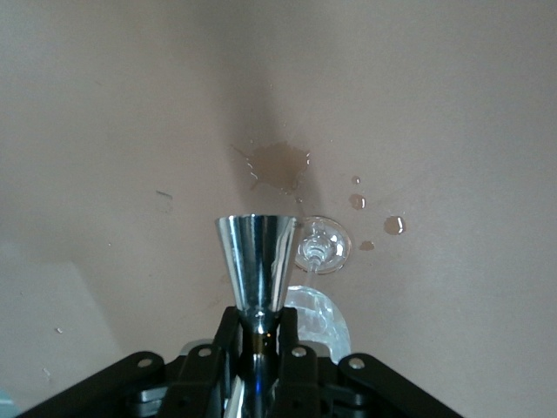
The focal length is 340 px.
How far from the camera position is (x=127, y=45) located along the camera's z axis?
313 mm

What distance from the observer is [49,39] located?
327mm

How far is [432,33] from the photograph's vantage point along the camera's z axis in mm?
259

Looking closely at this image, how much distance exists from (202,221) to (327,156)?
0.158 metres

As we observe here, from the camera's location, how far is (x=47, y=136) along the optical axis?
37.4 cm

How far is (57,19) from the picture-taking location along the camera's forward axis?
31.7 cm

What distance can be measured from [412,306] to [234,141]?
10.10 inches

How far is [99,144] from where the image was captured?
0.364m

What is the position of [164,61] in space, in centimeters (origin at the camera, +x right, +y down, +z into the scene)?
(-10.8, -14.1, 31.2)

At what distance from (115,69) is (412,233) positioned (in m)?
0.331

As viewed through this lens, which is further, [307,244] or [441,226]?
[307,244]

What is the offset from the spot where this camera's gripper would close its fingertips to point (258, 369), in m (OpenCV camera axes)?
(0.001, 0.000, -0.030)

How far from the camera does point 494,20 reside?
24.7 cm

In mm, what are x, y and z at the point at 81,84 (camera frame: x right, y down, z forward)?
(-203, -131, 339)

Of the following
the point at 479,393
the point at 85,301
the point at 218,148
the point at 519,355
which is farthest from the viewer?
the point at 85,301

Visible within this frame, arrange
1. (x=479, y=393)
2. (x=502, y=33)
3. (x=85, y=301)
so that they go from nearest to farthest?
1. (x=502, y=33)
2. (x=479, y=393)
3. (x=85, y=301)

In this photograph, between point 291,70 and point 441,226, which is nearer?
point 291,70

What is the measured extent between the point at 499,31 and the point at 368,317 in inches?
11.56

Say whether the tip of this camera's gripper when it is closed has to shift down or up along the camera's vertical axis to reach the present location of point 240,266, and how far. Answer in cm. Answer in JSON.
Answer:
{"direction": "up", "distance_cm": 4.1}

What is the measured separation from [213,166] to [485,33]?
25.7 centimetres

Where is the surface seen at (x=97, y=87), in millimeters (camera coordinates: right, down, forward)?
(-185, -126, 337)

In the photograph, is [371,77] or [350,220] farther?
[350,220]

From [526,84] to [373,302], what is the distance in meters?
0.245

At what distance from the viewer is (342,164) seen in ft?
1.039

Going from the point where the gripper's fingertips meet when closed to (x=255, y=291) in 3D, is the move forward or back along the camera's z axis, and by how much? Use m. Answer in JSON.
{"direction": "back", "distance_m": 0.027}

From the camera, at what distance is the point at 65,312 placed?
0.496 metres

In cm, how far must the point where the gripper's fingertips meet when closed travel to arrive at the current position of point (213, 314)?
28.8
